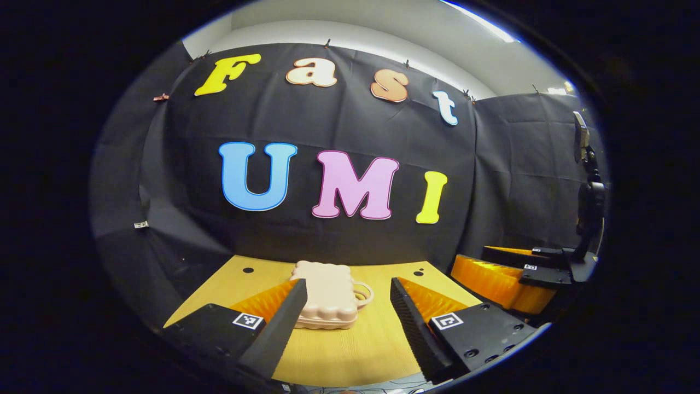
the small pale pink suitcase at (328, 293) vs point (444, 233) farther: point (444, 233)
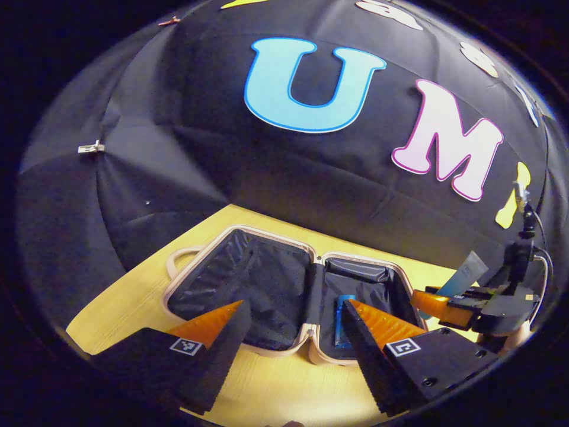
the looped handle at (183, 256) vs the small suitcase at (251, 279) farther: the looped handle
